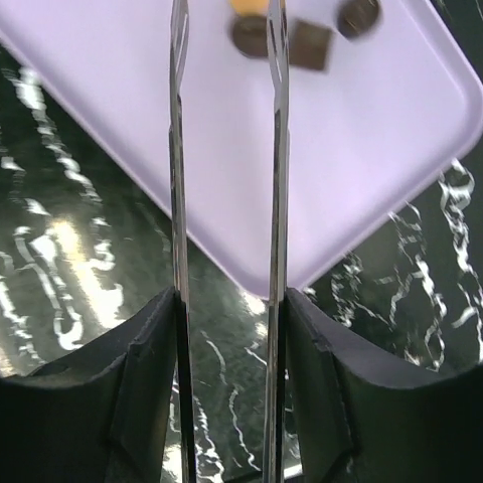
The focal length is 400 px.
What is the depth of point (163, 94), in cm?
26.6
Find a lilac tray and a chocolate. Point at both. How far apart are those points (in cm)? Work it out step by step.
Lilac tray: at (396, 108), depth ≈ 27.8 cm
Chocolate: at (358, 15), depth ≈ 24.9 cm
Difference in the image plane ≈ 6.1 cm
Depth difference = 27.8 − 24.9 = 2.9 cm
Distance = √(difference in the image plane² + depth difference²) = √(6.1² + 2.9²) = 6.8 cm
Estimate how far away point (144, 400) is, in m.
0.093
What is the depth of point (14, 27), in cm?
24.7
